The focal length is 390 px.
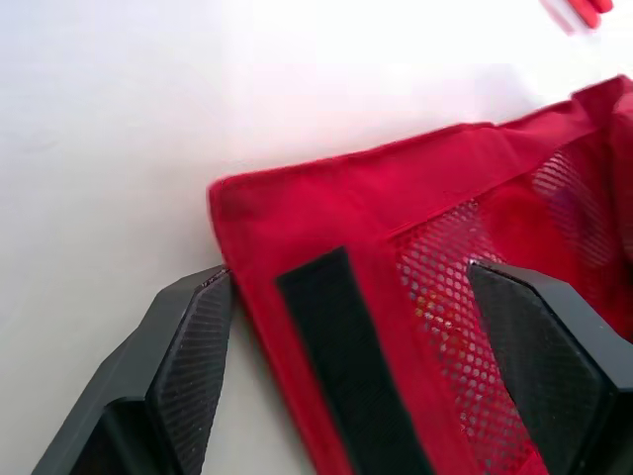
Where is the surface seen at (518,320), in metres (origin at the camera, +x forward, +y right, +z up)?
(0.078, 0.041, -0.016)

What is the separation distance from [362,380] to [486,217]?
3.51 inches

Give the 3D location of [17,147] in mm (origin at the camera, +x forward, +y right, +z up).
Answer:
(89, -69, 21)

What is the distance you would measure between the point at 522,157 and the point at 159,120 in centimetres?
15.6

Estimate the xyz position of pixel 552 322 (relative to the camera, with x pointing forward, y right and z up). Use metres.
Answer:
(0.067, 0.041, -0.014)

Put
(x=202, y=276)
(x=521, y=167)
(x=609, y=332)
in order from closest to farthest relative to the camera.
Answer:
(x=609, y=332) → (x=202, y=276) → (x=521, y=167)

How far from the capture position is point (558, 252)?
0.176 meters

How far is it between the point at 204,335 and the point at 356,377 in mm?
45

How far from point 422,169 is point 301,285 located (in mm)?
70

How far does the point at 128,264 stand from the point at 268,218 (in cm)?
3.7

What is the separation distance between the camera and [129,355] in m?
0.062

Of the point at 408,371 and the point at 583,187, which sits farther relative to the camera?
the point at 583,187

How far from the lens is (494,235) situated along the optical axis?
15.5 cm

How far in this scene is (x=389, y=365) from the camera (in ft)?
0.361

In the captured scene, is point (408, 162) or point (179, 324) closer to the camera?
point (179, 324)

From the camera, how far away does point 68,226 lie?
8.9 cm

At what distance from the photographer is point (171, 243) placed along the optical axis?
97 millimetres

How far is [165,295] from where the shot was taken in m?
0.077

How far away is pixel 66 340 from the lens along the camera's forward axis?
0.081 m

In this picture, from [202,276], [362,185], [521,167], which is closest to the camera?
[202,276]

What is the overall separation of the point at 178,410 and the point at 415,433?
0.071 meters

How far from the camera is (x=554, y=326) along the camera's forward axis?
0.067 m

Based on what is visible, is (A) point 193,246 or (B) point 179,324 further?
(A) point 193,246
